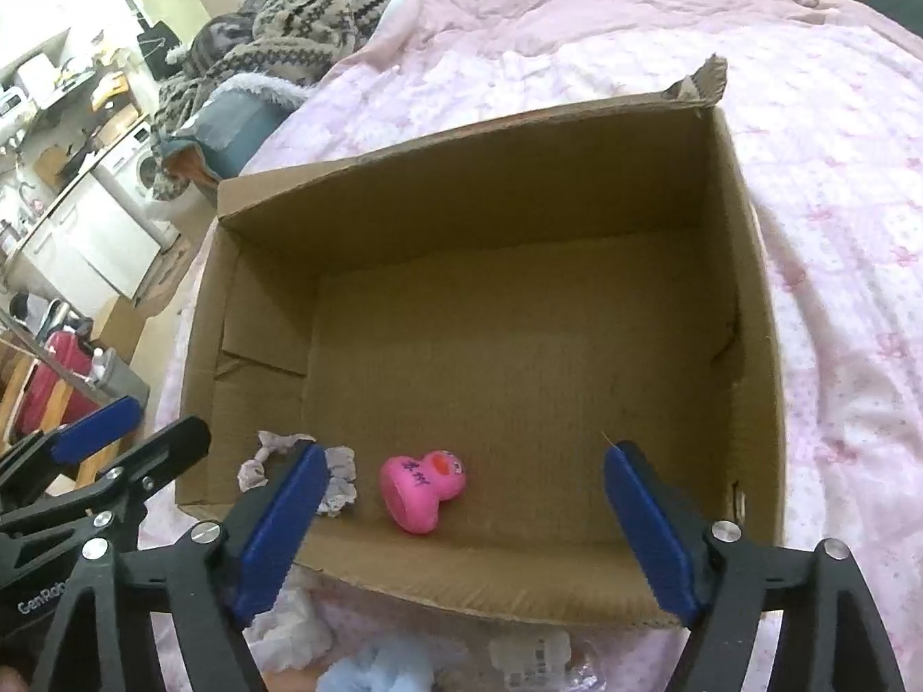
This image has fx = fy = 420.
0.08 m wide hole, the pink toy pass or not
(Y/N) Y
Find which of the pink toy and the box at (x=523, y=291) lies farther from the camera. That's the box.
